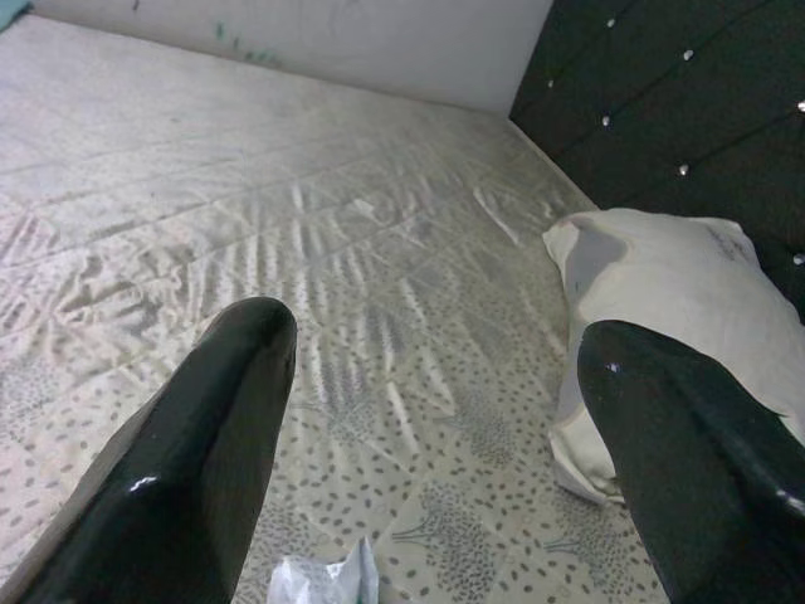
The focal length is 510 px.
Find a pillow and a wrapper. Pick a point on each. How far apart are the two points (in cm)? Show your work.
Pillow: pixel (667, 303), depth ~ 59.3 cm
Wrapper: pixel (326, 581), depth ~ 36.5 cm
Gap across the image ~ 41.1 cm
Depth gap = 59.3 - 36.5 = 22.8 cm
Total distance = sqrt(gap across the image**2 + depth gap**2) = sqrt(41.1**2 + 22.8**2) = 47.0 cm
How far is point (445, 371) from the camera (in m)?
0.608
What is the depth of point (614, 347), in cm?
9.4
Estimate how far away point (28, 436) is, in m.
0.415
